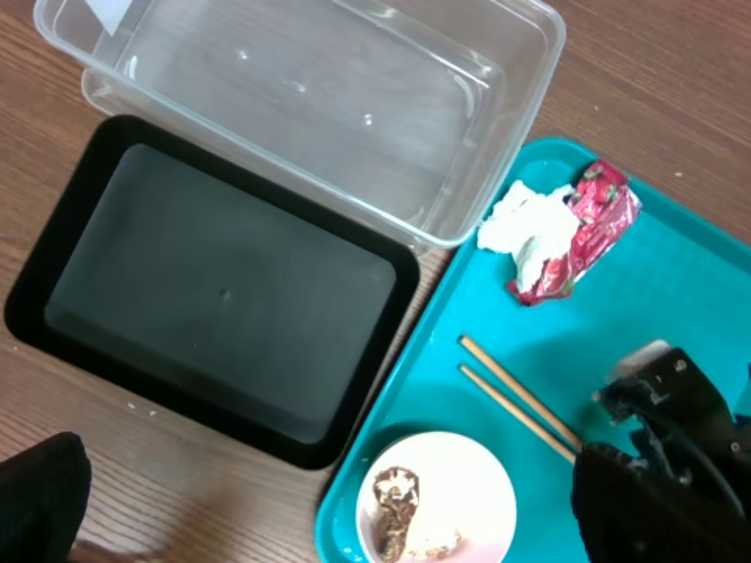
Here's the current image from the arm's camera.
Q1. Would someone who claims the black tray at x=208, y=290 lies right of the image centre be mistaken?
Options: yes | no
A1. yes

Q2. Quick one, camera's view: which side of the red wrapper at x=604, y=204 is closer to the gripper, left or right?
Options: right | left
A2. left

